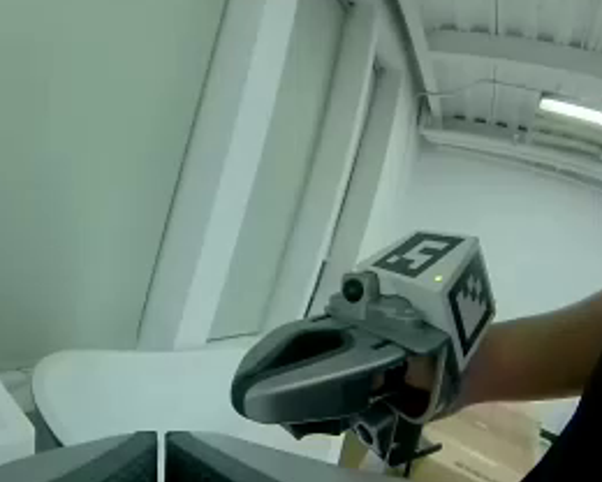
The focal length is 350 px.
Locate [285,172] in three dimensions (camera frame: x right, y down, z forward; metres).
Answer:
(-0.069, -0.355, 1.870)

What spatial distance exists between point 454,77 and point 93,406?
369.2 centimetres

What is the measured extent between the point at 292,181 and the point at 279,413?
5.994 feet

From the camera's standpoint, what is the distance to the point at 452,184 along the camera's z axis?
4.020 meters

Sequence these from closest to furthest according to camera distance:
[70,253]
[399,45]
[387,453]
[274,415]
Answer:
1. [274,415]
2. [387,453]
3. [70,253]
4. [399,45]

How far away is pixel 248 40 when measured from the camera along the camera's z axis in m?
1.167

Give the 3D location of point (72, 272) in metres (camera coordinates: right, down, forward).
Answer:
(-0.658, 0.090, 0.873)

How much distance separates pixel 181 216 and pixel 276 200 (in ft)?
2.452

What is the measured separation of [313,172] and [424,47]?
150.5 cm

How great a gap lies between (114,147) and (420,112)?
3.610 metres

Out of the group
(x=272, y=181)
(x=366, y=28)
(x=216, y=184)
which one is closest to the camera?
(x=216, y=184)

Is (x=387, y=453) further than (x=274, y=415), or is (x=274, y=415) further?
(x=387, y=453)

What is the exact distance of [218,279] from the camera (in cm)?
129.4

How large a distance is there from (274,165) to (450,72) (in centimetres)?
231.4

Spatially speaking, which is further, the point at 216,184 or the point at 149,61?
the point at 216,184

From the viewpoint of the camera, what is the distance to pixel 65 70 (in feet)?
2.322

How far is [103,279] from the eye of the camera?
988 mm

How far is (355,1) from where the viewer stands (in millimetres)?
2116

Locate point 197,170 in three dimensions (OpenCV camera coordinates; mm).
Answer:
(-344, -252, 1180)

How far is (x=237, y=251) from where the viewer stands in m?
1.643

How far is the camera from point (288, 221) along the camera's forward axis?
204.9cm

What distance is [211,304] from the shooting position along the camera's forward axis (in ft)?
4.262

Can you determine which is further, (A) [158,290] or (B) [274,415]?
(A) [158,290]
